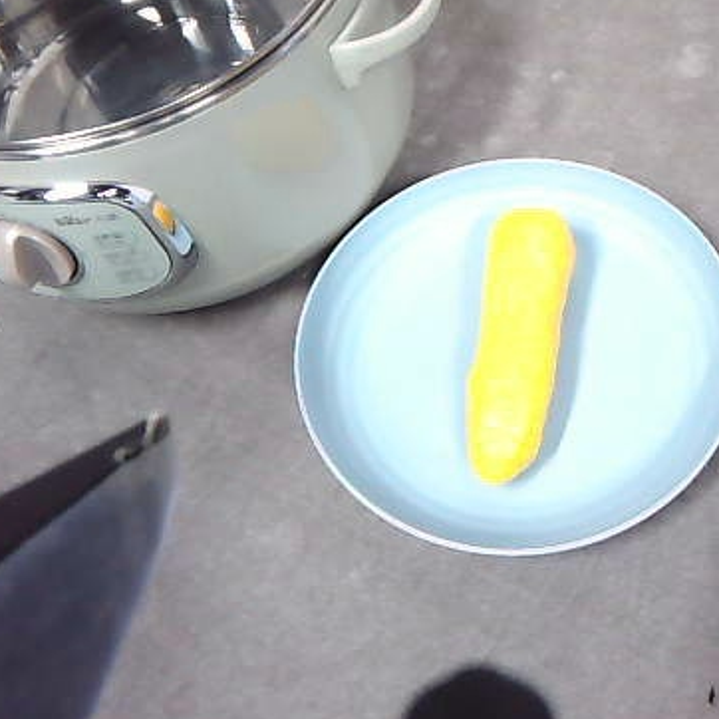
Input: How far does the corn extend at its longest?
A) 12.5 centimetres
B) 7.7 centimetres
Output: A) 12.5 centimetres
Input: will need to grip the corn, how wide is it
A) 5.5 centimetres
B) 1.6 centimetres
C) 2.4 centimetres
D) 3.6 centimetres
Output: D) 3.6 centimetres
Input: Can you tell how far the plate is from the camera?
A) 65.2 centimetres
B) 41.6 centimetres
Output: B) 41.6 centimetres
